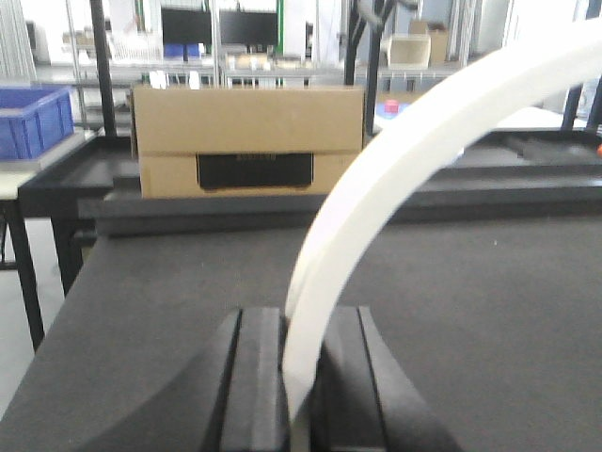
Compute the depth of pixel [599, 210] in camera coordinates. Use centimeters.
106.3 centimeters.
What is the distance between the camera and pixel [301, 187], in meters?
0.962 meters.
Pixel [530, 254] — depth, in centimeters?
88.7 centimeters.
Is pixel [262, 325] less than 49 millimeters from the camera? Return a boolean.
False
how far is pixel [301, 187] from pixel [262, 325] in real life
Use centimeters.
86.7 centimeters.
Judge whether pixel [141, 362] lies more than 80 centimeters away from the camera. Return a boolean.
False
